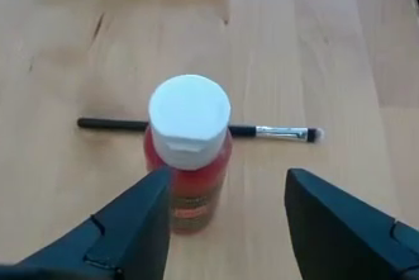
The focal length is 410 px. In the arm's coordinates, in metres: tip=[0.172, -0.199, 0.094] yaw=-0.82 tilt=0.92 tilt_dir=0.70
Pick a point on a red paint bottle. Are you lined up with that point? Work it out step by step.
Red paint bottle: at (186, 156)
Spot straight below the gripper: (198, 272)
Gap right in the picture ≈ -0.011 m
Gap up in the picture ≈ 0.018 m
Picture right, in the arm's axes = (cos(yaw), sin(yaw)) = (cos(-0.82), sin(-0.82)) = (0.682, -0.731)
Picture up, in the arm's axes = (-sin(yaw), cos(yaw)) = (0.731, 0.682)
Move = gap right * picture right + gap up * picture up = -0.011 * (0.682, -0.731) + 0.018 * (0.731, 0.682) = (0.006, 0.020) m
Goal = tip + move = (0.172, -0.199) + (0.006, 0.020) = (0.178, -0.179) m
Length of the move = sqrt(0.006^2 + 0.020^2) = 0.021 m
Lined up (within 0.02 m)? 0.021 >= 0.02, so no
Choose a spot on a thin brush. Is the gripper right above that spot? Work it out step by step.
Thin brush: at (279, 133)
Spot straight below the gripper: (198, 272)
Gap right in the picture ≈ 0.048 m
Gap up in the picture ≈ 0.077 m
Picture right, in the arm's axes = (cos(yaw), sin(yaw)) = (cos(-0.82), sin(-0.82)) = (0.682, -0.731)
Picture up, in the arm's axes = (-sin(yaw), cos(yaw)) = (0.731, 0.682)
Move = gap right * picture right + gap up * picture up = 0.048 * (0.682, -0.731) + 0.077 * (0.731, 0.682) = (0.089, 0.017) m
Goal = tip + move = (0.172, -0.199) + (0.089, 0.017) = (0.261, -0.182) m
Length of the move = sqrt(0.089^2 + 0.017^2) = 0.091 m
Lined up (within 0.02 m)? 0.091 >= 0.02, so no
